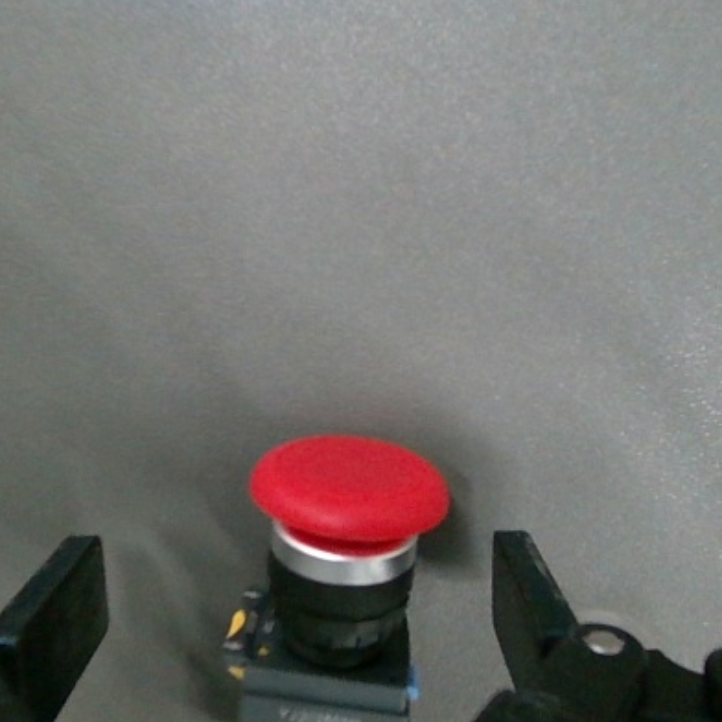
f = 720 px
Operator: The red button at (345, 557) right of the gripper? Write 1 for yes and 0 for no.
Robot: 1
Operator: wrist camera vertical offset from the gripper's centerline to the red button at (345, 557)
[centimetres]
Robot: 2.2 cm up
